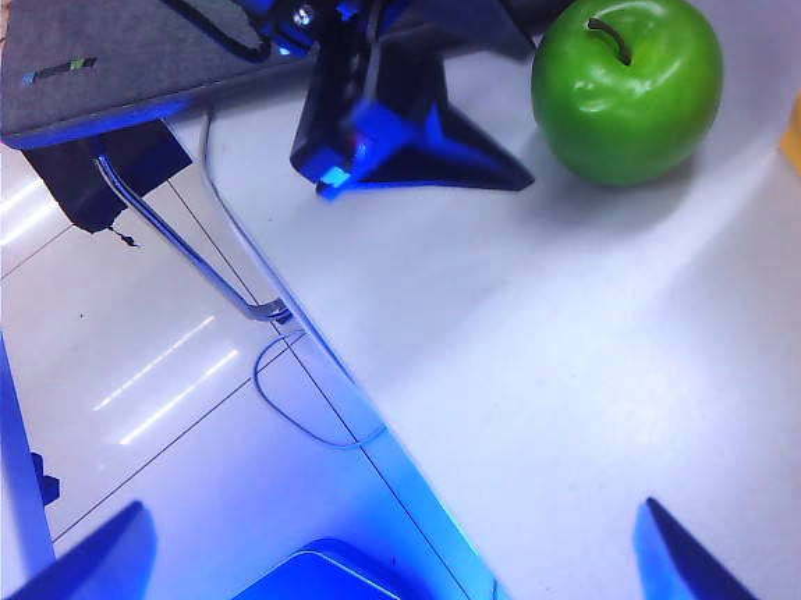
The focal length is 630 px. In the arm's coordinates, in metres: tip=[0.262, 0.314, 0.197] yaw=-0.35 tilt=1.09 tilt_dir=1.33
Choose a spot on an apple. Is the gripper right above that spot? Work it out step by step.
Apple: pixel (627, 87)
Going straight down, the gripper lands at: (520, 587)
Gap right in the image: about 0.056 m
Gap up in the image: about 0.171 m
Image right, in the arm's axes = (cos(yaw), sin(yaw)) = (cos(-0.35), sin(-0.35)) = (0.939, -0.343)
Image up, in the arm's axes = (-sin(yaw), cos(yaw)) = (0.343, 0.939)
Move = gap right * image right + gap up * image up = 0.056 * (0.939, -0.343) + 0.171 * (0.343, 0.939) = (0.111, 0.141) m
New position = tip + move = (0.262, 0.314) + (0.111, 0.141) = (0.373, 0.455) m
Length of the move = sqrt(0.111^2 + 0.141^2) = 0.179 m
Lined up (within 0.02 m)? 0.179 >= 0.02, so no
